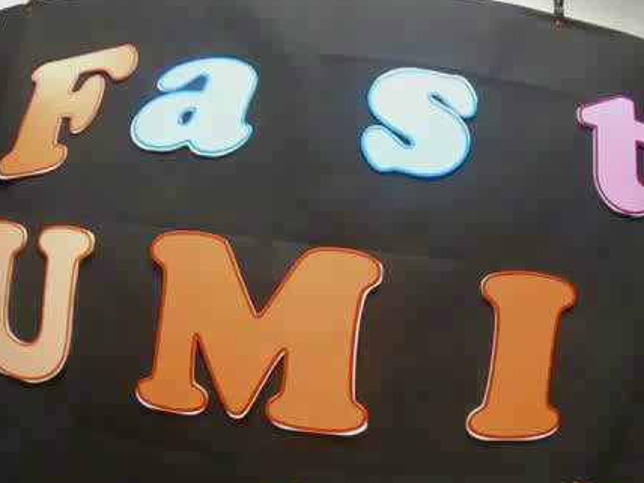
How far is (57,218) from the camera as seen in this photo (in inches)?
30.99

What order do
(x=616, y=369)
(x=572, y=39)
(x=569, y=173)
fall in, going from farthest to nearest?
(x=572, y=39), (x=569, y=173), (x=616, y=369)

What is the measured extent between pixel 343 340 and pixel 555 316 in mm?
338

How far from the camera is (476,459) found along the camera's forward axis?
65.6 centimetres

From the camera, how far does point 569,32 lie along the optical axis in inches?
33.33

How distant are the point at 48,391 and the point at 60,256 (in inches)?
10.27

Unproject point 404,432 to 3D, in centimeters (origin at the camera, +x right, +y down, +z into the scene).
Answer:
(11.2, 32.4, 67.3)

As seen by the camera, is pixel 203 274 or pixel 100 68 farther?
pixel 100 68

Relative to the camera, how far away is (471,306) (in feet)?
2.341

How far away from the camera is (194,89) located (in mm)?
828

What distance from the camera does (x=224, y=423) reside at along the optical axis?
692mm

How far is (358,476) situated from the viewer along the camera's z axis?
0.660 meters

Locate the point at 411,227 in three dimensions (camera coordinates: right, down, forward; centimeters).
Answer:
(13.6, -2.5, 74.7)

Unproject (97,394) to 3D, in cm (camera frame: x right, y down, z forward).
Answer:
(-38.4, 26.7, 71.5)

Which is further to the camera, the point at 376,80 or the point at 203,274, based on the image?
the point at 376,80

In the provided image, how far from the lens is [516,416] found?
0.670m

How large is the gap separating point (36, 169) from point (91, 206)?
0.176 m

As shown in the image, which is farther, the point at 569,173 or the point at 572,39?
the point at 572,39

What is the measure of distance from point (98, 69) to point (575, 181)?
0.930m

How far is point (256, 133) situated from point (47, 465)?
757 millimetres

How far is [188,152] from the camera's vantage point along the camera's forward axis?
2.620 feet

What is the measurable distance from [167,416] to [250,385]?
0.151 meters

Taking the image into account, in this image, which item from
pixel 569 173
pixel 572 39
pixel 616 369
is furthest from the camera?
pixel 572 39
